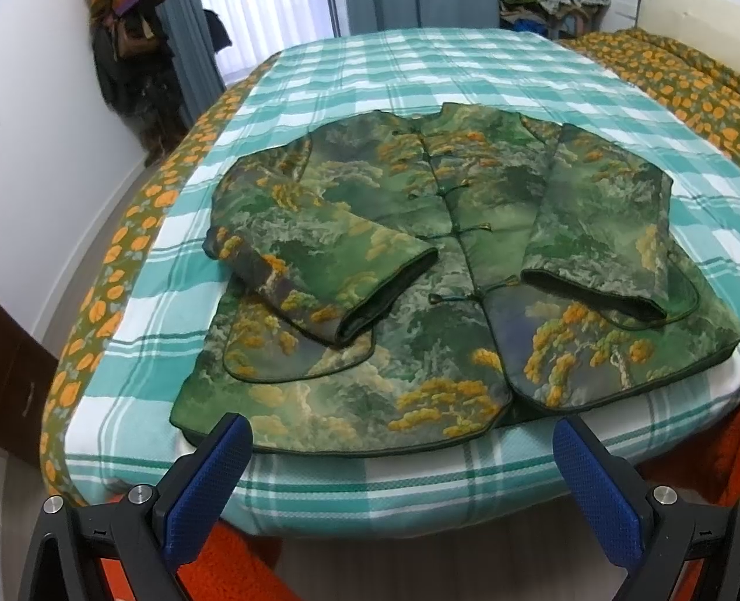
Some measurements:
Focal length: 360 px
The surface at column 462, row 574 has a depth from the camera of 54.4 centimeters.
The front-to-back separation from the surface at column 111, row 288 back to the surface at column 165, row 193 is 15.9 centimeters.
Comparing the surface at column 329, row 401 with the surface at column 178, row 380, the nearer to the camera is the surface at column 329, row 401.
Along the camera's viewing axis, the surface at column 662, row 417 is 19.5 centimeters out.
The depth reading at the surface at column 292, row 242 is 34.3 centimeters.
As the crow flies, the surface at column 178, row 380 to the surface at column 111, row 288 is 26.5 centimeters.
